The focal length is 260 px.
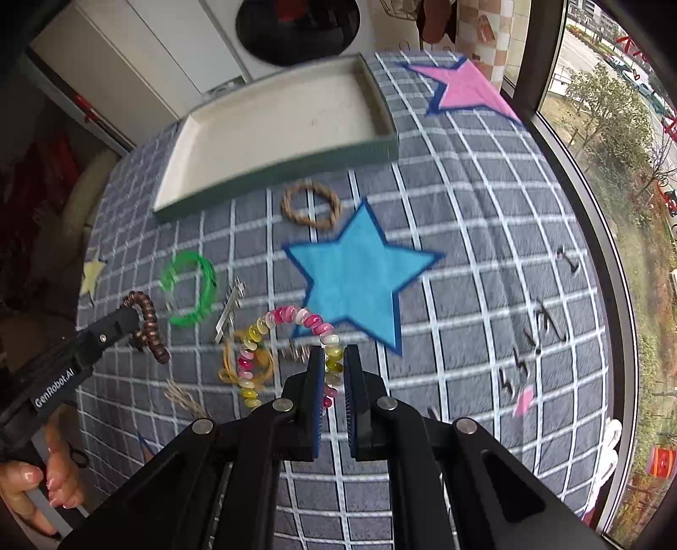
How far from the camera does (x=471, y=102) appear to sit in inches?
8.59

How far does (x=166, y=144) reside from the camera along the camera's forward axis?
1.100ft

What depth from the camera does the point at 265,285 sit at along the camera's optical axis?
8.38 inches

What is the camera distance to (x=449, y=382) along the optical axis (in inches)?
6.35

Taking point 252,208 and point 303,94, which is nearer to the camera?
point 252,208

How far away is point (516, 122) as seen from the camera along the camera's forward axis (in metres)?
0.199

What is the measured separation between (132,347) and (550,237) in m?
0.448

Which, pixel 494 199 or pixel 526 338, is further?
pixel 494 199

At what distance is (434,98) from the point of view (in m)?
0.229

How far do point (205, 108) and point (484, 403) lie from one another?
1.625ft

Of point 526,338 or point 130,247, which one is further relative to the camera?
point 130,247

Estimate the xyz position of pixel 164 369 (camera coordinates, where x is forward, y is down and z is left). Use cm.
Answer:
(21.8, 8.3, 17.1)

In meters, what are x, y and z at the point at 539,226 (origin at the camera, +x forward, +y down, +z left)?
(0.169, -0.055, -0.182)

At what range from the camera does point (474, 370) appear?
158 mm

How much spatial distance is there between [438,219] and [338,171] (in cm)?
9.8

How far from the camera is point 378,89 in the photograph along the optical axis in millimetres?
226

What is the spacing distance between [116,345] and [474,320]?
0.393 meters

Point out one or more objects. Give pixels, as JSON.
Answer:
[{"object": "pink-and-yellow beaded bracelet", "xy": [288, 317]}]
